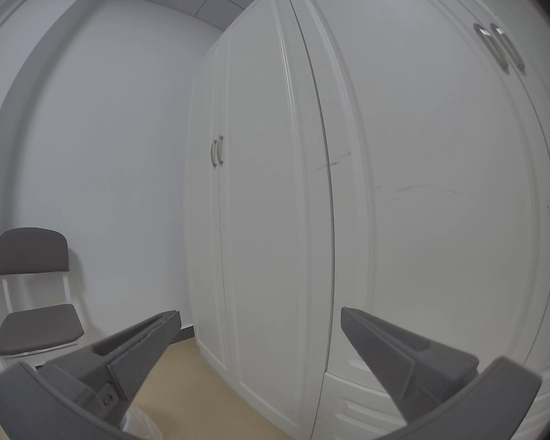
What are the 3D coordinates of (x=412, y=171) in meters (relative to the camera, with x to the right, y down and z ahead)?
(0.203, -0.072, 0.217)

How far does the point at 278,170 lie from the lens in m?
0.398

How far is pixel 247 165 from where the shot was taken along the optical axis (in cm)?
47.7

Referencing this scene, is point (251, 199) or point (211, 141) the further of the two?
point (211, 141)

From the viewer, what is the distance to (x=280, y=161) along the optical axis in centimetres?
39.3

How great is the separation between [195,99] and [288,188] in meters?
0.869

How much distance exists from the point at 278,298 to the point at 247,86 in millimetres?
627

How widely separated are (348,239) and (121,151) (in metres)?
1.192

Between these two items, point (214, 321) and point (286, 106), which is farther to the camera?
point (214, 321)

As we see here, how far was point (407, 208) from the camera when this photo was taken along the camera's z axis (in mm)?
225

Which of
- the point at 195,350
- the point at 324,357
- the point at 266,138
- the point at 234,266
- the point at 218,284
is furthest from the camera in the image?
the point at 195,350

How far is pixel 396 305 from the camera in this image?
22.9 cm

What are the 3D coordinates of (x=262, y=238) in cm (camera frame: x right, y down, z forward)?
(-3.2, 4.7, 43.8)

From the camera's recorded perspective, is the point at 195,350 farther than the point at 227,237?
Yes

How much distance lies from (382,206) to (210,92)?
83.7 centimetres

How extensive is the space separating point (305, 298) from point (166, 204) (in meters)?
1.000

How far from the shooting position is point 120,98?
70.0cm

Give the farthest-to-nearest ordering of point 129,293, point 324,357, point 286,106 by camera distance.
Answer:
point 129,293, point 286,106, point 324,357

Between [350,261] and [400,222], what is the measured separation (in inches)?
4.06

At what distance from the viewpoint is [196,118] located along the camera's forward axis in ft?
2.502

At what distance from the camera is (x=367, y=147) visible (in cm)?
26.1

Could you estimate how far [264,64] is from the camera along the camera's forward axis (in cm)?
41.5

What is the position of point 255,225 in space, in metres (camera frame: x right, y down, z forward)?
(-0.052, 0.014, 0.457)
